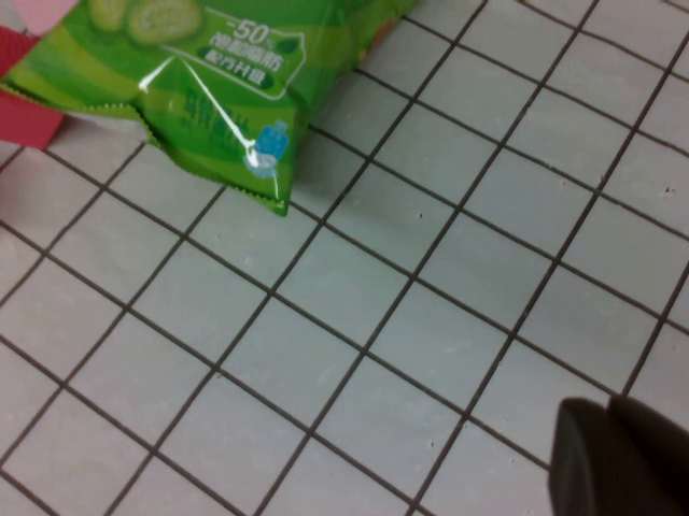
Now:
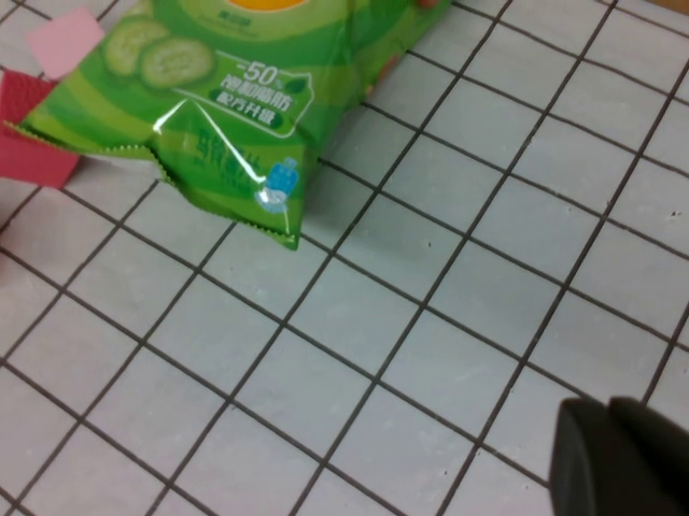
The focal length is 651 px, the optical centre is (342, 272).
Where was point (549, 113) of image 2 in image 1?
[545, 85]
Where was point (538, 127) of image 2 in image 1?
[534, 99]
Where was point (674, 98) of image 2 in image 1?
[671, 73]
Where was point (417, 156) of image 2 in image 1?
[410, 125]
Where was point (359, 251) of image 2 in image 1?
[349, 220]
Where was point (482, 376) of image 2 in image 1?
[471, 349]
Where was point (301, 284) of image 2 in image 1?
[290, 253]
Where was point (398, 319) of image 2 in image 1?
[388, 291]
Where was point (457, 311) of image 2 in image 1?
[447, 283]
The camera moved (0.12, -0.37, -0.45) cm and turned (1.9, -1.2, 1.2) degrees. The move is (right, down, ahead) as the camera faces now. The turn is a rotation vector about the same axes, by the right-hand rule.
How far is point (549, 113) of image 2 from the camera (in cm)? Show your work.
Match in image 1: (545, 85)
Lens distortion: small
Corrected for the turn = (545, 85) rotated by (-1.9, 1.2, -1.2) degrees = (554, 103)
Shift in y = 103 - 113 = -10 px
Pixels from centre = 103 - 272 = -169 px
Depth = (focal length * move down - pixels from centre * move ahead) / shift = (651 * (-0.37) - (-169) * (-0.45)) / (-10) = (-240.87 - 76.05) / (-10) = -316.92 / (-10) = 31.7 cm
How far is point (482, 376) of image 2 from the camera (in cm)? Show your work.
Match in image 1: (471, 349)
Lens distortion: small
Corrected for the turn = (471, 349) rotated by (-1.9, 1.2, -1.2) degrees = (488, 368)
Shift in y = 368 - 376 = -8 px, too small to triangulate
Depth by eye ~ 27.4 cm
